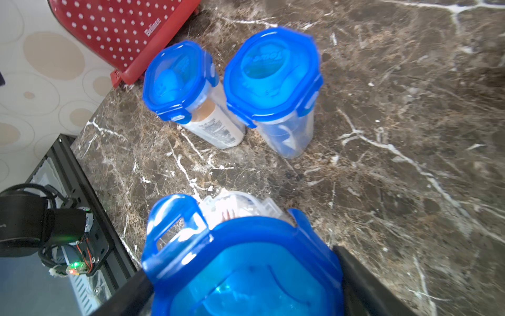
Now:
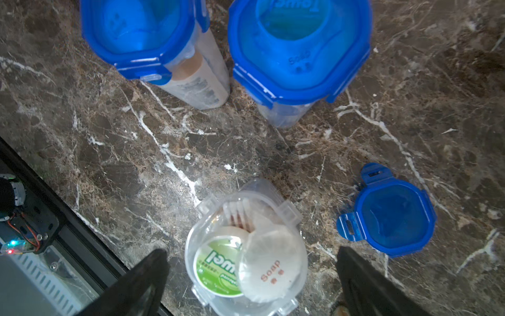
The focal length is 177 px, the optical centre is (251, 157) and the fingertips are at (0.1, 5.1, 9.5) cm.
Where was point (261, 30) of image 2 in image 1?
[244, 76]
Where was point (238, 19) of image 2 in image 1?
[230, 73]
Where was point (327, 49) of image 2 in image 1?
[290, 79]
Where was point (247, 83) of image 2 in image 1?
[235, 111]
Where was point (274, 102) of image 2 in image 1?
[253, 120]
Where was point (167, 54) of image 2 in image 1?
[187, 101]
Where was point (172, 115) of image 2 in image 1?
[201, 156]
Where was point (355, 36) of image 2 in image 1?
[308, 67]
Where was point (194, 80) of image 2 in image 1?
[210, 120]
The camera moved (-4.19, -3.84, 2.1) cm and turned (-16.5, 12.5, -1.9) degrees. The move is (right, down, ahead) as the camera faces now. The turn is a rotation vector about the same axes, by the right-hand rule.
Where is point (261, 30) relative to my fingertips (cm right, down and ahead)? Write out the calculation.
Same point in image 1: (244, 76)
Lens distortion: small
Corrected for the turn = (244, 76) rotated by (16.5, -12.5, 1.9) degrees = (203, -3)
Shift in x = 203 - 261 = -58 px
Pixels from centre = 203 - 251 = -48 px
Depth = (focal length * move right - pixels from centre * move ahead) / shift = (177 * (-4.19) - (-48) * 2.1) / (-58) = (-741.63 - (-100.8)) / (-58) = -640.83 / (-58) = 11.0 cm
Right of the camera ≈ 0.6 cm
Down from the camera ≈ -7.3 cm
Offset = (right, down, depth) - fingertips = (0.6, -7.3, 11.0) - (0.1, 5.1, 9.5) = (0.5, -12.4, 1.5) cm
Between the fingers? no
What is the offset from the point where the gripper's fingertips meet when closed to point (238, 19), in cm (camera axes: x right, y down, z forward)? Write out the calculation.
Same point in image 1: (230, 73)
Lens distortion: small
Corrected for the turn = (230, 73) rotated by (16.5, -12.5, 1.9) degrees = (184, -12)
Shift in x = 184 - 238 = -54 px
Pixels from centre = 184 - 251 = -67 px
Depth = (focal length * move right - pixels from centre * move ahead) / shift = (177 * (-4.19) - (-67) * 2.1) / (-54) = (-741.63 - (-140.7)) / (-54) = -600.93 / (-54) = 11.1 cm
Right of the camera ≈ -0.8 cm
Down from the camera ≈ -8.0 cm
Offset = (right, down, depth) - fingertips = (-0.8, -8.0, 11.1) - (0.1, 5.1, 9.5) = (-0.9, -13.1, 1.6) cm
Between the fingers? no
